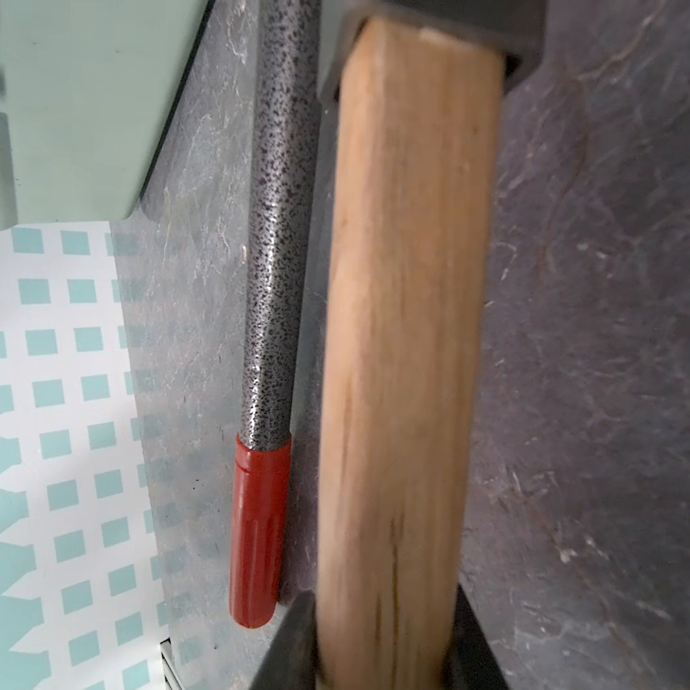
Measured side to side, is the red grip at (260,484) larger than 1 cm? yes
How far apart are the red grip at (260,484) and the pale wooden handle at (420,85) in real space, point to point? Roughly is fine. The real-world distance between the red grip at (260,484) and the pale wooden handle at (420,85) is approximately 17 cm.
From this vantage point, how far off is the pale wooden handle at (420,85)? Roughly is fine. From the look of it, the pale wooden handle at (420,85) is 6 cm from the camera.
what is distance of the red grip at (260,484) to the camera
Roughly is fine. In this image, the depth of the red grip at (260,484) is roughly 20 cm.
